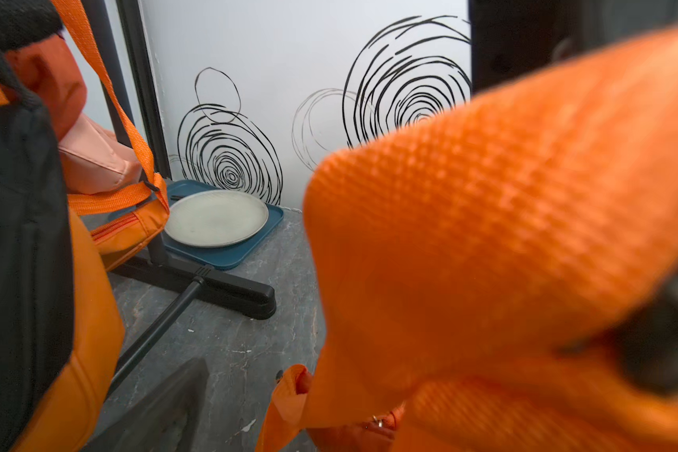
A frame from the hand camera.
the strap seen at (85, 206) sideways distance from gripper - 24.4 centimeters left
